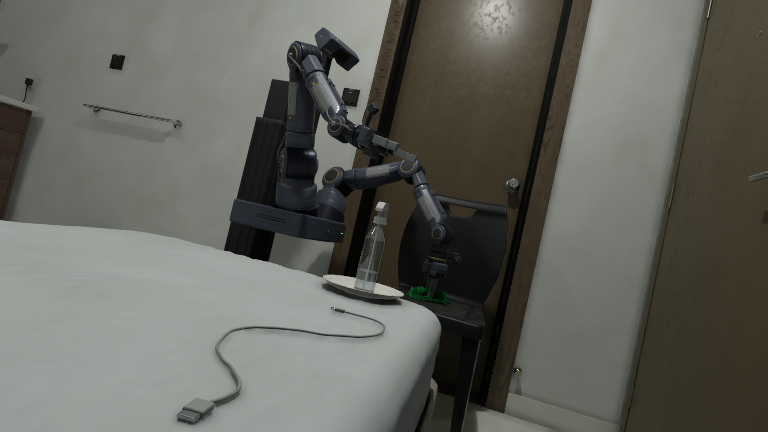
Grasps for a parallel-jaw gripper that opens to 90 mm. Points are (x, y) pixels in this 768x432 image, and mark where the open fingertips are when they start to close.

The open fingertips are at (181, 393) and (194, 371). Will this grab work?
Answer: No

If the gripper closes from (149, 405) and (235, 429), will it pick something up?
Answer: Yes

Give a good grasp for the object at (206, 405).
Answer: [[171, 407], [218, 423]]

